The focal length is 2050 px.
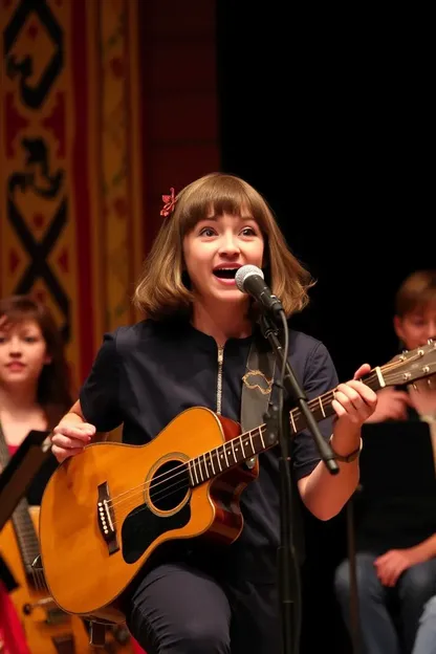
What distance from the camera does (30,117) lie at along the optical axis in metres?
10.0

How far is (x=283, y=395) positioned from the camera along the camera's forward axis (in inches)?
169

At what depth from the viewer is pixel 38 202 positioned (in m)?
9.98

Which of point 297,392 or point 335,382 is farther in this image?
point 335,382

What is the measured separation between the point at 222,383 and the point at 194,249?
0.40m

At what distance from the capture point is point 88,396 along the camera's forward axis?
5.77 meters

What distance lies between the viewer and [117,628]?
675 centimetres

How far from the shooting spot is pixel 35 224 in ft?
32.8

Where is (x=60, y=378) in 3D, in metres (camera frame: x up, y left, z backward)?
(-0.21, 0.65, -8.48)

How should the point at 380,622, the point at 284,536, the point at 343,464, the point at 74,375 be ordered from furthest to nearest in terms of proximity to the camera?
the point at 74,375 > the point at 380,622 > the point at 343,464 > the point at 284,536

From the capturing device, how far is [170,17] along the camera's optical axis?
9883 millimetres

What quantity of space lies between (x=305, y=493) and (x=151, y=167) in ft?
16.0

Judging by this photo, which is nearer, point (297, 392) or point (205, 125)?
point (297, 392)

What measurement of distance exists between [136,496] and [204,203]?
0.87 meters

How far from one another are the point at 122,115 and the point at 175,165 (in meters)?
0.35

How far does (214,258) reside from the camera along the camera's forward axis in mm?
5547

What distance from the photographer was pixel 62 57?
32.7ft

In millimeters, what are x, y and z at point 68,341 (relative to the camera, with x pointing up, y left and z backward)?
(-68, 719, -9867)

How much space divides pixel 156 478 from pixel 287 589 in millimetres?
1194

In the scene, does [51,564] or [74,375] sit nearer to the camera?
[51,564]

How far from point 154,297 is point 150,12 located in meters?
4.41

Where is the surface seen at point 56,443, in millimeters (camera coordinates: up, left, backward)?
(-323, 448, -5668)

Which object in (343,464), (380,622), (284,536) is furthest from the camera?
(380,622)
